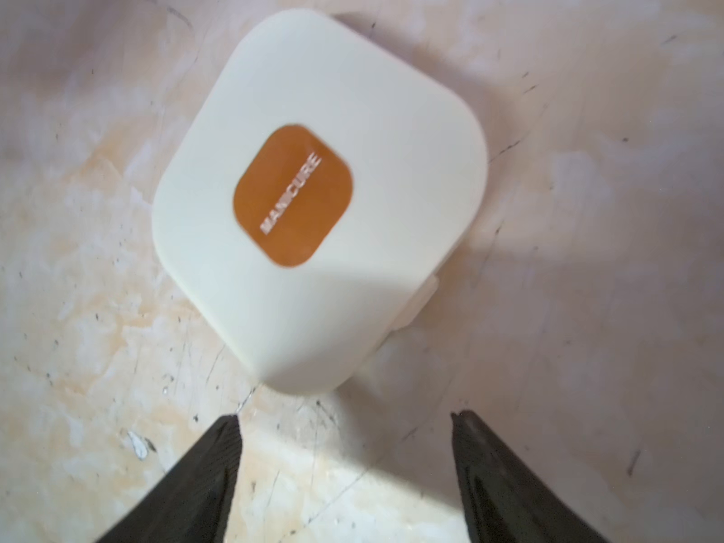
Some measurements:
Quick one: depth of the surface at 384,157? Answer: 3.9 in
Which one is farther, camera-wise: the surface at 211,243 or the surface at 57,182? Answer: the surface at 57,182
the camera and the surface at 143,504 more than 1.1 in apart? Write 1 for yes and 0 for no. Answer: 1
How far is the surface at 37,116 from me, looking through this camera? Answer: 7.4 in
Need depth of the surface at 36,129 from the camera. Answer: 7.3 in
